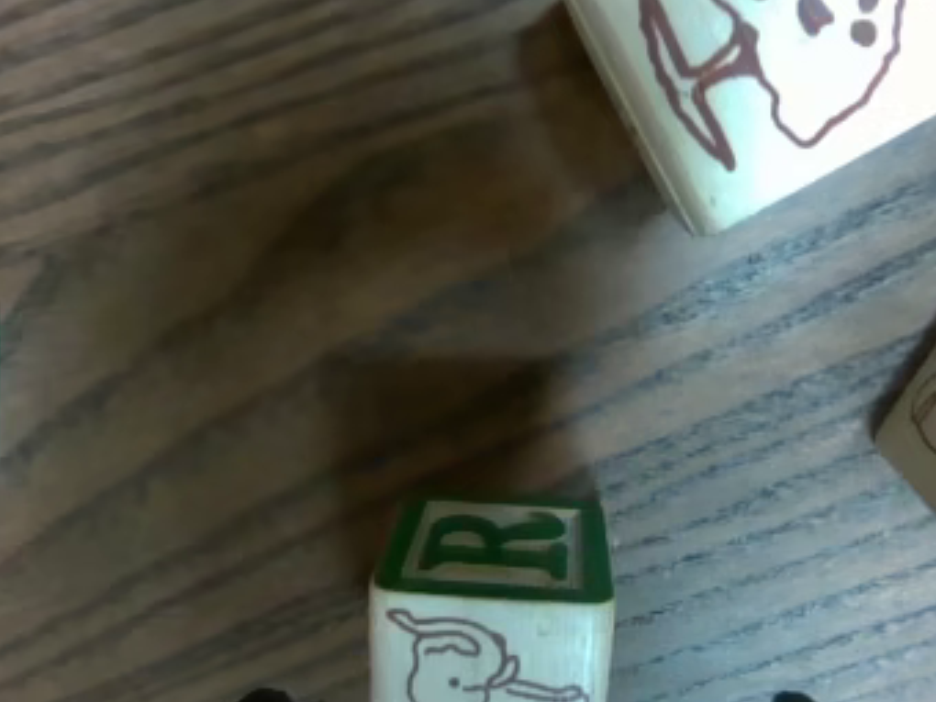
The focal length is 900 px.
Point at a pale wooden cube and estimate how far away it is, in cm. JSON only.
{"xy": [491, 585], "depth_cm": 10.9}
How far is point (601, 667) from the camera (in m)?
0.11
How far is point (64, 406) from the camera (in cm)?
13.4
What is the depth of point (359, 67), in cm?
11.5
